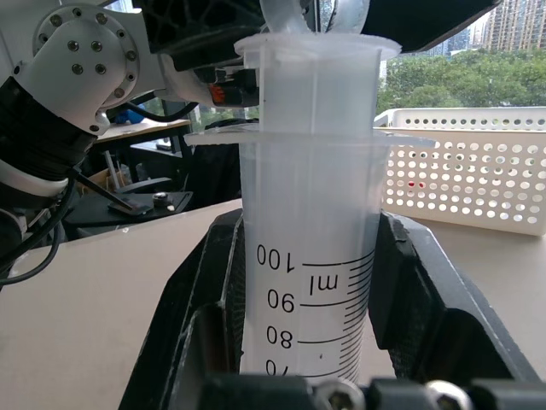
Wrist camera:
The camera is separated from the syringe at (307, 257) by 0.076 metres.
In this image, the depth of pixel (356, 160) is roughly 0.071 metres.
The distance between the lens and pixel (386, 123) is 0.530 metres.
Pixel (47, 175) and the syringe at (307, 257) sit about 0.219 metres from each other.
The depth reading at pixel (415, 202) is 0.433 metres.
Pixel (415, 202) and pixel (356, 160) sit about 0.400 metres from each other.
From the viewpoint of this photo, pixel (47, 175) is 0.226 metres away.
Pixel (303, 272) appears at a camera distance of 0.077 metres.
